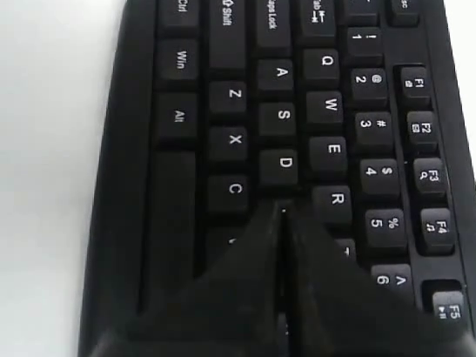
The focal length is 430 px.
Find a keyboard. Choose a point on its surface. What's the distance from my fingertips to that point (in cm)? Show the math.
Where the fingertips would meet: pixel (283, 252), depth ≈ 12.0 cm
Keyboard: pixel (283, 90), depth ≈ 17.1 cm
Ahead = object depth − fingertip depth = 17.1 − 12.0 = 5.1 cm
Right of the fingertips ≈ 0.1 cm
Down from the fingertips ≈ -5.0 cm
Distance = √(ahead² + right² + down²) = √(5.1² + 0.1² + (-5.0)²) = 7.1 cm
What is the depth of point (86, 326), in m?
0.149
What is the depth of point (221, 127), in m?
0.164
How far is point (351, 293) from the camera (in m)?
0.069
